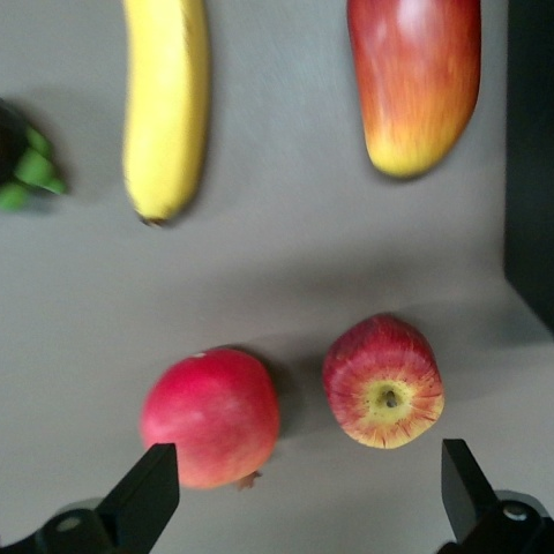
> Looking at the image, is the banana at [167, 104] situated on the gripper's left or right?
left
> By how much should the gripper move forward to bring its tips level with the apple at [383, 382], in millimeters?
71
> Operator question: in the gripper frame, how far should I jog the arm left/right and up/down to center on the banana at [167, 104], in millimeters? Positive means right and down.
[-75, -145]
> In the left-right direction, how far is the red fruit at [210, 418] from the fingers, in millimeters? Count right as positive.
-58
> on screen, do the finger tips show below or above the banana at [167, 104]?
below
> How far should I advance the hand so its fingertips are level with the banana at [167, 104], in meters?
0.069
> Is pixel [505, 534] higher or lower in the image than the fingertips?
lower
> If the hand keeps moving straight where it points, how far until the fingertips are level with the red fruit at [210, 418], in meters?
0.069
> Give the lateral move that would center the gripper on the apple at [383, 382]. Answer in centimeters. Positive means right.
3.3
